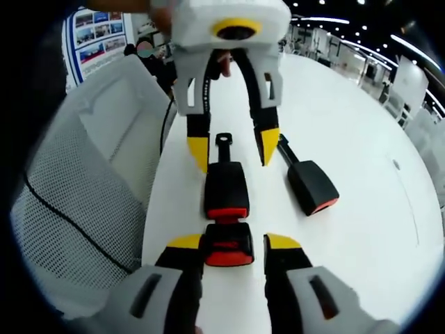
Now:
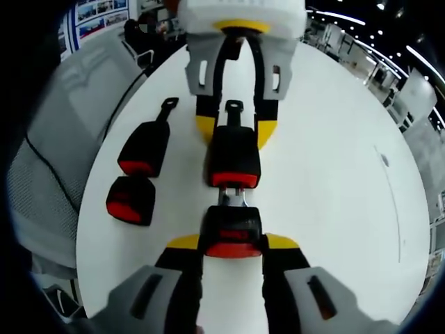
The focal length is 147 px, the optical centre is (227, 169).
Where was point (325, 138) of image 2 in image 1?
[353, 159]
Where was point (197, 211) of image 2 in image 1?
hidden
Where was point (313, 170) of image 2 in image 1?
[353, 189]
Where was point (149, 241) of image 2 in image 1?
[251, 276]
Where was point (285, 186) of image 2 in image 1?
[339, 205]
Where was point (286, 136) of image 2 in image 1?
[330, 163]
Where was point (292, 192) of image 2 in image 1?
[344, 209]
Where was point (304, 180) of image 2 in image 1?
[349, 198]
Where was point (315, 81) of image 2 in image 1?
[330, 102]
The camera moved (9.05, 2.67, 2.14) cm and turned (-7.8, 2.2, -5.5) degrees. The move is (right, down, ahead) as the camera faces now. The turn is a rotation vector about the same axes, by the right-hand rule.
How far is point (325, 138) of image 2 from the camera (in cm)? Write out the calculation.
In image 1: (353, 159)
Lens distortion: too large to triangulate
Estimated depth ≈ 20.9 cm
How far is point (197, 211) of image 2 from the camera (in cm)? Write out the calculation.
In image 1: hidden, so can't triangulate
Estimated depth ≈ 14.4 cm
